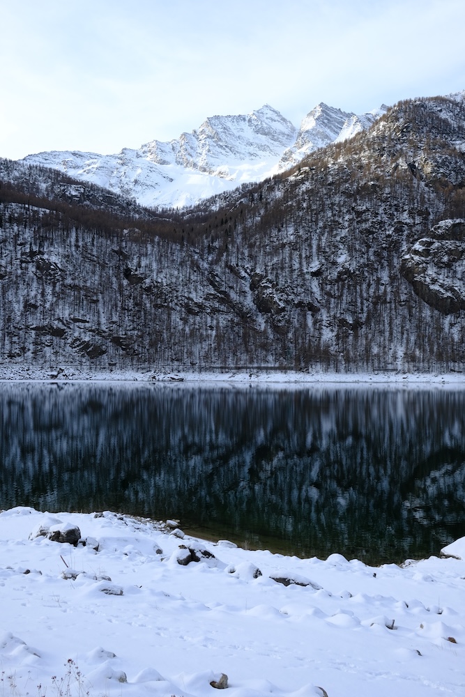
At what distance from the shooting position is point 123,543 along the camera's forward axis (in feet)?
47.9

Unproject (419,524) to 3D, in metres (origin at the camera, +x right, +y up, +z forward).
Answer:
(8.13, -7.66, 20.73)

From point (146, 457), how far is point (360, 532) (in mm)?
18110

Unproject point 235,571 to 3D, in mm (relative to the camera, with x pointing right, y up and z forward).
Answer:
(71, -5719, 12203)

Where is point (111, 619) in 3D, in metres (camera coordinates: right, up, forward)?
(-2.04, -4.55, 8.01)

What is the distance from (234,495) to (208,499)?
1559 mm

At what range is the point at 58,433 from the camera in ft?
140

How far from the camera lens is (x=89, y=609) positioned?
27.7 feet

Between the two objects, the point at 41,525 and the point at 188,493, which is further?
the point at 188,493

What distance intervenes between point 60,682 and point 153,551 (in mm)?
9409

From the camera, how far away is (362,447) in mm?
36812

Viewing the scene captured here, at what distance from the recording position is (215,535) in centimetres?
1938

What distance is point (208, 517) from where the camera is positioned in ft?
71.6

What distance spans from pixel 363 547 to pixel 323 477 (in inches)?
428

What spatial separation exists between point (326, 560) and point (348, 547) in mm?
3165

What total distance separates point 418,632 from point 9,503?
2048 centimetres

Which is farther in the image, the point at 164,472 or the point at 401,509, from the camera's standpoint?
the point at 164,472

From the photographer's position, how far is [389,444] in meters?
37.8

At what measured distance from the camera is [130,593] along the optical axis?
9789 millimetres

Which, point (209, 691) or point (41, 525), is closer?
point (209, 691)

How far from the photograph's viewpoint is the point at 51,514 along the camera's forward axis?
1734cm

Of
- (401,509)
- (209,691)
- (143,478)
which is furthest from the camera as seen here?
(143,478)

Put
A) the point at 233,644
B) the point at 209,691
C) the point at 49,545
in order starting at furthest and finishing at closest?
the point at 49,545 → the point at 233,644 → the point at 209,691
